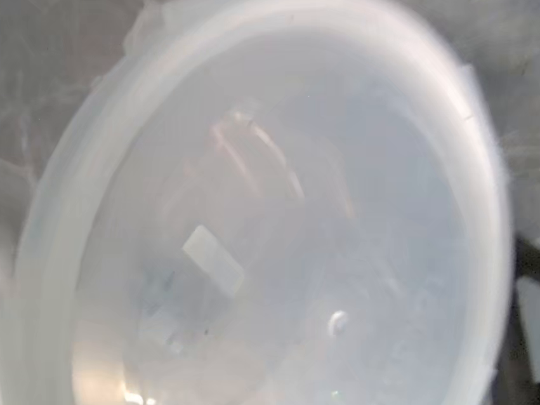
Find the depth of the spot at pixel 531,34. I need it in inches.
about 13.7 inches

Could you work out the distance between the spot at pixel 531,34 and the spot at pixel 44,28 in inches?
about 12.6 inches

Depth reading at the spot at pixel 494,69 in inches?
about 12.7 inches

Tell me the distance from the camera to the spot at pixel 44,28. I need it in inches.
about 5.8 inches

